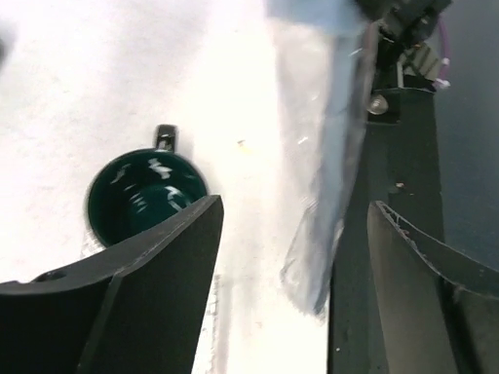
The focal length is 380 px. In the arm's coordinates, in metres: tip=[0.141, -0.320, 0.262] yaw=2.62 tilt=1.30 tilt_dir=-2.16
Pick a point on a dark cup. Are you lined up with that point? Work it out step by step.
Dark cup: pixel (146, 184)
Spot straight below the gripper: (293, 208)
Gap right in the picture ~ -0.094 m
Gap up in the picture ~ 0.077 m
Picture right, in the arm's axes = (cos(yaw), sin(yaw)) = (cos(2.62), sin(2.62)) = (-0.867, 0.498)
Picture up, in the arm's axes = (-sin(yaw), cos(yaw)) = (-0.498, -0.867)
Move = gap right * picture right + gap up * picture up = -0.094 * (-0.867, 0.498) + 0.077 * (-0.498, -0.867) = (0.043, -0.114) m
Goal = tip + move = (0.141, -0.320) + (0.043, -0.114) = (0.184, -0.434) m
Length of the move = sqrt(0.043**2 + (-0.114)**2) = 0.122 m
Lined up (within 0.02 m)? 0.122 >= 0.02, so no
